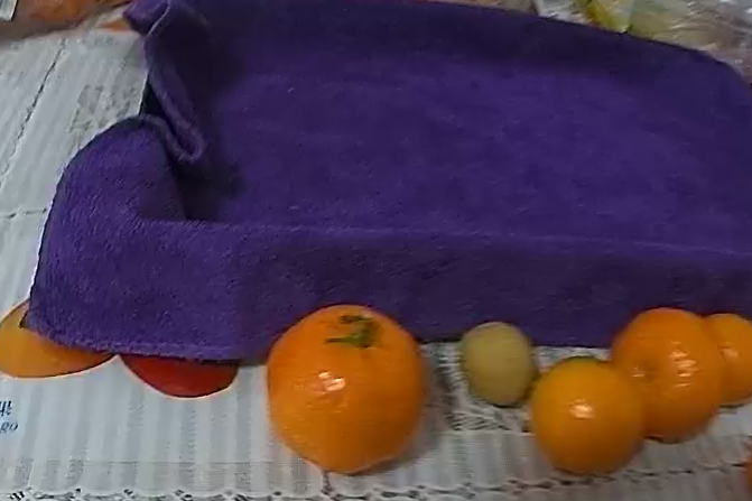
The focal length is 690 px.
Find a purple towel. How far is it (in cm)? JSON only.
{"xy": [434, 165], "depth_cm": 28.8}
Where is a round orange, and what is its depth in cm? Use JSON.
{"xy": [346, 377], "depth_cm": 17.0}
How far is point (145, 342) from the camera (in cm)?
20.6
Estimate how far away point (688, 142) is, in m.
0.340
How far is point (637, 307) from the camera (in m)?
0.222
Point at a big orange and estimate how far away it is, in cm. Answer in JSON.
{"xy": [670, 352], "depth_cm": 19.1}
